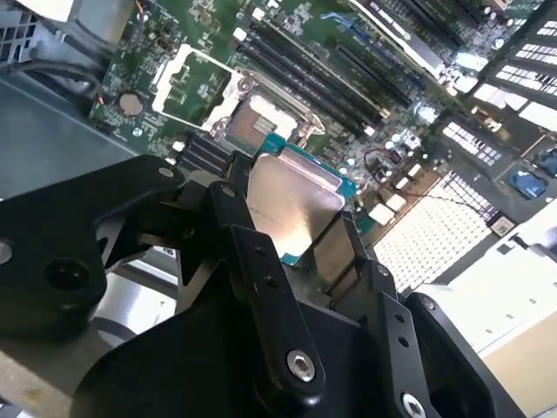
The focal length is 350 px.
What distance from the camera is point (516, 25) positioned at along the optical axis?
0.966ft

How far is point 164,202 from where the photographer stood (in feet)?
0.324

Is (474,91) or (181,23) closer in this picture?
(181,23)

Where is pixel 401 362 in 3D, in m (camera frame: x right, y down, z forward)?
(0.027, 0.034, 0.076)

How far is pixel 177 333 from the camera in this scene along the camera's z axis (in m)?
0.066

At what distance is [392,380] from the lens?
0.229ft

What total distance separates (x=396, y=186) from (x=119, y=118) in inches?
11.18

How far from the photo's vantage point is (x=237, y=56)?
0.302 metres

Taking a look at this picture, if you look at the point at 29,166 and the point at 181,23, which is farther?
the point at 29,166

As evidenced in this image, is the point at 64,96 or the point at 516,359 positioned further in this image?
the point at 516,359

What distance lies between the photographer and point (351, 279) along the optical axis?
122 mm

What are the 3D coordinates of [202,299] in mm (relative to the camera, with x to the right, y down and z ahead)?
(-20, 24, 89)

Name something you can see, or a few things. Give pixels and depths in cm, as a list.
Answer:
- cpu [291,205]: 14.2 cm

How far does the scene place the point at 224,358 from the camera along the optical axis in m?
0.066

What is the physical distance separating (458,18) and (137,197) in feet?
1.048

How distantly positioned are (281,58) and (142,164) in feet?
0.781

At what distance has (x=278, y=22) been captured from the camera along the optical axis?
28.9 centimetres
